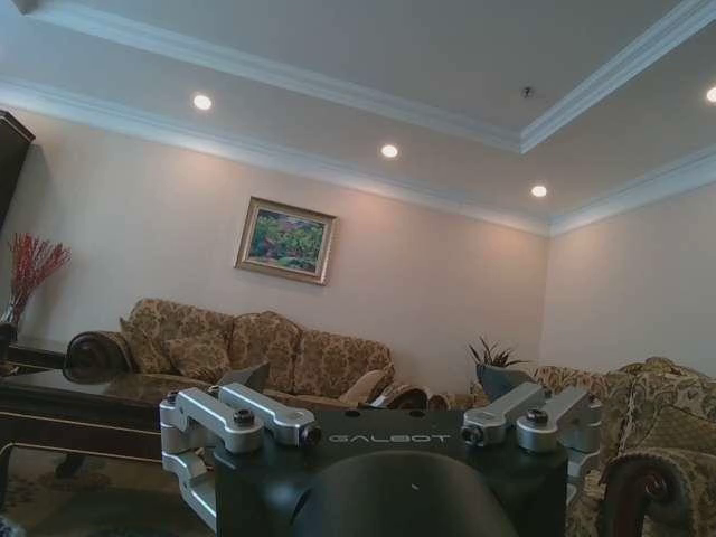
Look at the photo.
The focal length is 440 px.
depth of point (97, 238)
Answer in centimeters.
365.5 cm
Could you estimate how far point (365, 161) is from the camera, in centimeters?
412.3 cm
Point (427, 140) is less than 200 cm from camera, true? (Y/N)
N
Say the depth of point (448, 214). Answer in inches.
174.7 in
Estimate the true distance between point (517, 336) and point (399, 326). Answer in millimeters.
1236 mm
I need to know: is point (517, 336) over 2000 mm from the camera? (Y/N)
Y
